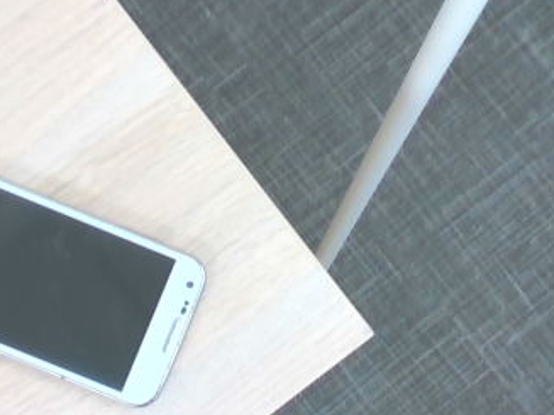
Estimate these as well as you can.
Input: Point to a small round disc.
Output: I can't find the small round disc in this picture.
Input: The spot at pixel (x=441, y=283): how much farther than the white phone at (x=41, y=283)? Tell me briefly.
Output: Around 751 millimetres deeper.
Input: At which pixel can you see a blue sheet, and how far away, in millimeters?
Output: I can't tell, because I don't see any blue sheet.
